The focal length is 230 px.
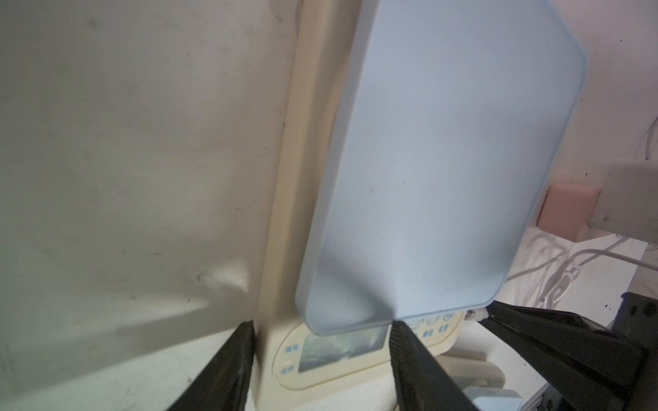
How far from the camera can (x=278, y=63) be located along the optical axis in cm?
7.7

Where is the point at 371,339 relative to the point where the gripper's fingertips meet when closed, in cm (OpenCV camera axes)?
(2.1, 0.9, 1.1)

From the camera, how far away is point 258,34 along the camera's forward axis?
0.238 feet

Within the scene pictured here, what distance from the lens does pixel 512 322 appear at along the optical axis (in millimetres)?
160

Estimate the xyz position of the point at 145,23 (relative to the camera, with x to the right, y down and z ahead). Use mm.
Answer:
(-48, -45, 61)

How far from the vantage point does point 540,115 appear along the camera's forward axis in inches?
3.71

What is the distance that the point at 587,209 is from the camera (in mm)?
187

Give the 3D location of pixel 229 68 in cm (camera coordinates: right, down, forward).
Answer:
(-3.0, -3.9, 7.2)

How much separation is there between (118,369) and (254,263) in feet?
0.189

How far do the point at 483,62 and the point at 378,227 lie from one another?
61 mm

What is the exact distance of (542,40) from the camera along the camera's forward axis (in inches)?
3.26

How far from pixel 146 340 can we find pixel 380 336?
0.095 meters

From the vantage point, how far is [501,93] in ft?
0.269

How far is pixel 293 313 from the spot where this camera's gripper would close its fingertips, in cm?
1.9

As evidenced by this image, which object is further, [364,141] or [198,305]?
[198,305]

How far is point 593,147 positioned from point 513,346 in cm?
20.4

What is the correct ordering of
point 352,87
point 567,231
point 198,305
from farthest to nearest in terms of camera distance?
point 567,231 > point 198,305 > point 352,87

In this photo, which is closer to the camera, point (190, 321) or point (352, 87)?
point (352, 87)

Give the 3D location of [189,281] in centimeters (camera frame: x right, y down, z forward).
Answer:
(-5.1, 2.8, 8.6)

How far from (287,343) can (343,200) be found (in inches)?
2.30

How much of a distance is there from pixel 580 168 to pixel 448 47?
10.34 inches

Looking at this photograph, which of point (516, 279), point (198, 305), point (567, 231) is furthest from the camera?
point (516, 279)

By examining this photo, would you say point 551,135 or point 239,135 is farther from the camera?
point 551,135

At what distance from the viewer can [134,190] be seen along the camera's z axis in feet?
0.232

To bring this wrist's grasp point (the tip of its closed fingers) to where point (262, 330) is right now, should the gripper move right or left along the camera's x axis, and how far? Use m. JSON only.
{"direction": "left", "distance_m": 0.025}

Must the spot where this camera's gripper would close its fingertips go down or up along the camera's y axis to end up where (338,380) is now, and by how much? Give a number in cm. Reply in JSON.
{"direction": "down", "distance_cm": 2.7}

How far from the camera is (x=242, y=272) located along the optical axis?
0.095 metres
